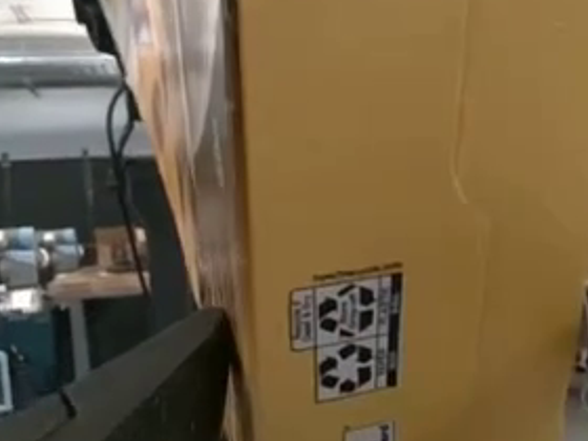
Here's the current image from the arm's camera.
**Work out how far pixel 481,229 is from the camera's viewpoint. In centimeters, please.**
9 centimeters

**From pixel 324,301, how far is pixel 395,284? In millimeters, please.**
10 millimeters

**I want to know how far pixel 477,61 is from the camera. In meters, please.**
0.08 meters

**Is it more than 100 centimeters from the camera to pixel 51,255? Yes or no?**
Yes

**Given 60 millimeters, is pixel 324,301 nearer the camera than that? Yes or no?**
No

